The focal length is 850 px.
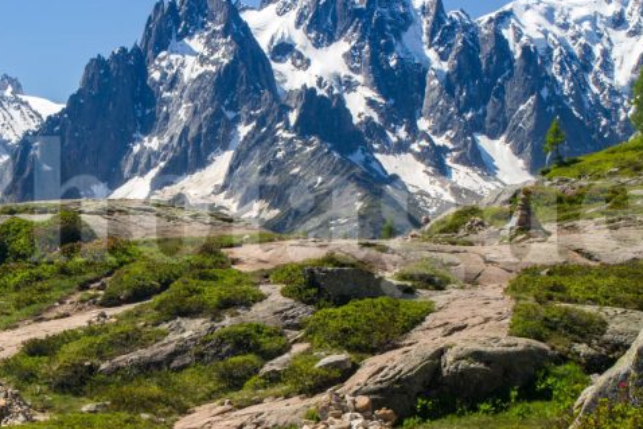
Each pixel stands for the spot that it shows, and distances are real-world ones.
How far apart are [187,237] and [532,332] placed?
25.5 m

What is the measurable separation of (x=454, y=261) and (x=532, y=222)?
10.2m

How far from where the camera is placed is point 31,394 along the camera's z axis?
26065 millimetres

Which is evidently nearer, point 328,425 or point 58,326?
point 328,425

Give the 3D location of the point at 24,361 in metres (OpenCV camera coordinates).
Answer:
(-10.09, 5.02, 28.13)

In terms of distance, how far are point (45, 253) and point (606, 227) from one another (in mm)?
28806

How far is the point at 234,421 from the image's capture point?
2419 cm

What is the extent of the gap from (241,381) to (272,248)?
16.3 meters

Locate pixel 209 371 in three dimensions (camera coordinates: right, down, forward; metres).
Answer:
(-3.78, 5.28, 28.34)

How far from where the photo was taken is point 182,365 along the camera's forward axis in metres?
29.0

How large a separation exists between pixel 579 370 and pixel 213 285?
1561 cm

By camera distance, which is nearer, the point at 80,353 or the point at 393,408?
the point at 393,408

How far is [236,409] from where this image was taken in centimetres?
2523

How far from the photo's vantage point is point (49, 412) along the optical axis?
2470cm

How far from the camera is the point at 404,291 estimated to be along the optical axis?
3424cm

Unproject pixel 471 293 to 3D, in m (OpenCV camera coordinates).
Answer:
(5.66, 3.05, 33.62)

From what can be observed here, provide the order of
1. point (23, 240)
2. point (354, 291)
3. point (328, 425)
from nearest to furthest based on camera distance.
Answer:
point (328, 425)
point (354, 291)
point (23, 240)

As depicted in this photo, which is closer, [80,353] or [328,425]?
[328,425]

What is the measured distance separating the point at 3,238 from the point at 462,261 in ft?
76.6

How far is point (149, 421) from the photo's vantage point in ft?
78.6

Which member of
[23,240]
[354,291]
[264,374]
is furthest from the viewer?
[23,240]

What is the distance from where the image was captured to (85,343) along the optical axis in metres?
29.9

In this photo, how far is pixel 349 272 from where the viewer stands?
33.1m
